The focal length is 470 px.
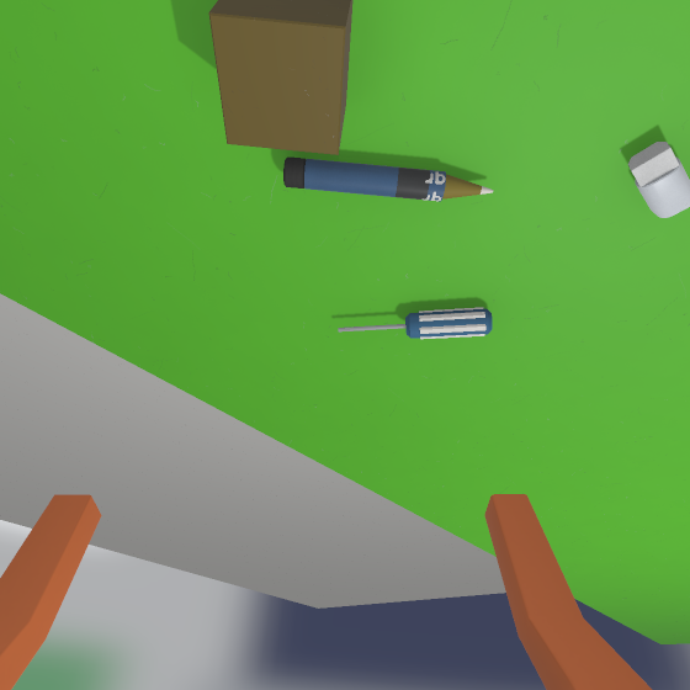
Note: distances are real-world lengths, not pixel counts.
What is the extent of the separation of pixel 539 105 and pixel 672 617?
4.358 ft

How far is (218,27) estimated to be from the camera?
0.552 feet

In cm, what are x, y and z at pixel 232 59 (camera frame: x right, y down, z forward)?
(-4.2, -10.7, 17.6)

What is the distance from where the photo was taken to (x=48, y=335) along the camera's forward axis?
174.1 centimetres

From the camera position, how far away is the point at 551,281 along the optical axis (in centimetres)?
31.5

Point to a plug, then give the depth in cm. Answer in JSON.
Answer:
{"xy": [661, 180], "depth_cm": 23.8}

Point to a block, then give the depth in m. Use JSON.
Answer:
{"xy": [282, 72], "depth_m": 0.178}

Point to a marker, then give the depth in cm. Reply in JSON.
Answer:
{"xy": [376, 180], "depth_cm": 24.9}

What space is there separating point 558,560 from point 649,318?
0.626 meters

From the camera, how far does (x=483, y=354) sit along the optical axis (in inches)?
14.98

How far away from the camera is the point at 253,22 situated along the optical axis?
0.546 feet

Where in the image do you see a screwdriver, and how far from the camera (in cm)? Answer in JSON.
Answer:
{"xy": [440, 323], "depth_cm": 33.2}

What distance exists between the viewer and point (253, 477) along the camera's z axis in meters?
2.658

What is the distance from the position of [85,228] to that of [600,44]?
0.306 meters

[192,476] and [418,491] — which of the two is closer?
[418,491]

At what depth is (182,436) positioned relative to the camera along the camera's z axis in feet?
7.605

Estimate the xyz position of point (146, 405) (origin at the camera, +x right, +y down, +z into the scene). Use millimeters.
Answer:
(-893, 274, 2103)

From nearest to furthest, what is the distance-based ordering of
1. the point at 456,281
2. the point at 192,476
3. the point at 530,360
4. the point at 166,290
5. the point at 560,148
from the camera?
the point at 560,148 < the point at 456,281 < the point at 166,290 < the point at 530,360 < the point at 192,476

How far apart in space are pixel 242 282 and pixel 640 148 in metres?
0.252

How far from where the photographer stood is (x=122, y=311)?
1.218 feet

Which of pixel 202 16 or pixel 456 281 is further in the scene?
pixel 456 281
